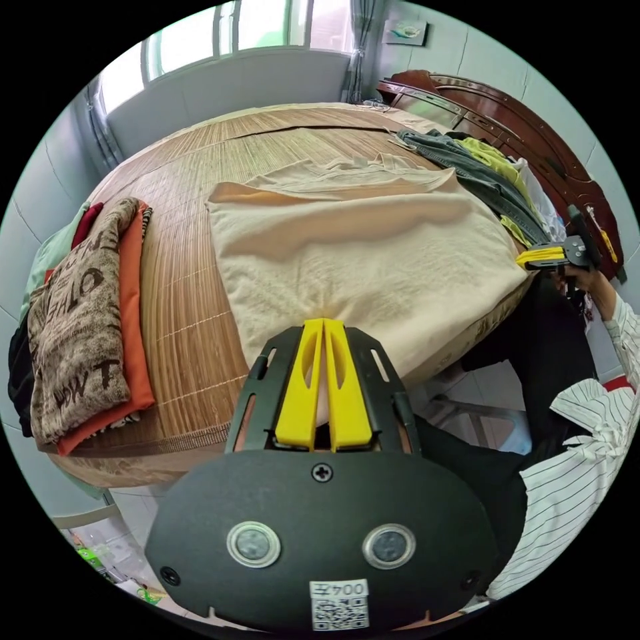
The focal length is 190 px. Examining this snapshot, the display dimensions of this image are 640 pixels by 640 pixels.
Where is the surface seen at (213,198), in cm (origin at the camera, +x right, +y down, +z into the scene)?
(-16.8, -19.3, 23.6)

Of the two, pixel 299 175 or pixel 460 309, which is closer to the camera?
pixel 460 309

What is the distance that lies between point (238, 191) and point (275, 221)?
121mm

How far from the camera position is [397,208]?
0.25 m

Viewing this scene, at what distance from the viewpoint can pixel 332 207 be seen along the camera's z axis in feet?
0.71

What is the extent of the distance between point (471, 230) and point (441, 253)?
0.487ft

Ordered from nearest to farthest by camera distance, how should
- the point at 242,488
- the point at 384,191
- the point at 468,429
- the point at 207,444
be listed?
the point at 242,488, the point at 207,444, the point at 384,191, the point at 468,429

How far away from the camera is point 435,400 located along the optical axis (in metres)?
0.70

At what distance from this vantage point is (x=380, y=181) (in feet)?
0.99

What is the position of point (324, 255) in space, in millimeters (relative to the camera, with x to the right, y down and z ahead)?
(6, -78, 219)

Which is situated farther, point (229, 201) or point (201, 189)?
point (201, 189)

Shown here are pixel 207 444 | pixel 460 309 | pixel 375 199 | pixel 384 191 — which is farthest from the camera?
pixel 384 191

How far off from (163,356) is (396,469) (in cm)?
23.6

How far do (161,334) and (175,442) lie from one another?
0.405 feet

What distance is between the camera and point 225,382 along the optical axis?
16.3cm

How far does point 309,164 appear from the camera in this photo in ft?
1.05

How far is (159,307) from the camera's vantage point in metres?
0.19

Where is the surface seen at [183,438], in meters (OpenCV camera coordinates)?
(-0.137, 0.116, 0.135)

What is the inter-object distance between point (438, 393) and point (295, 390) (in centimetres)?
91.5

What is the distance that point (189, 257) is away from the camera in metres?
0.22

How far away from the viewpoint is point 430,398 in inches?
28.70

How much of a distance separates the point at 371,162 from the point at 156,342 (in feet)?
1.83
